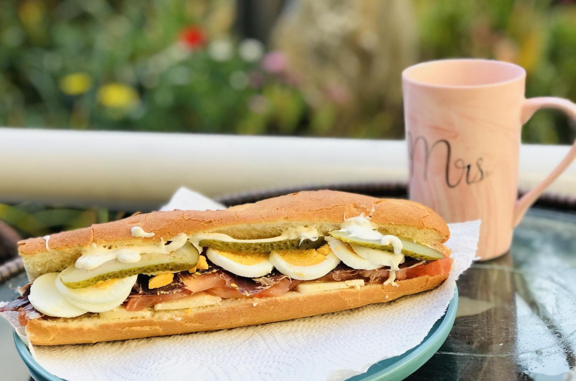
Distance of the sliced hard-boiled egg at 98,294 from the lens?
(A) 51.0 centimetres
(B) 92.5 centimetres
A
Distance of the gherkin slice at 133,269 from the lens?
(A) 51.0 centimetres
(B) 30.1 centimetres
A
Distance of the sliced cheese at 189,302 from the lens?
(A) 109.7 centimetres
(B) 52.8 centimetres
B
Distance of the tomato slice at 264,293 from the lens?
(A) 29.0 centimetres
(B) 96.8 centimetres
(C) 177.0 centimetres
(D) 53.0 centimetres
D
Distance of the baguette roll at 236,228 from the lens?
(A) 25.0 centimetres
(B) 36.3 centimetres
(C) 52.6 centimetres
C
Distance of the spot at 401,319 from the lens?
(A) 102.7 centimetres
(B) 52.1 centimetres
B
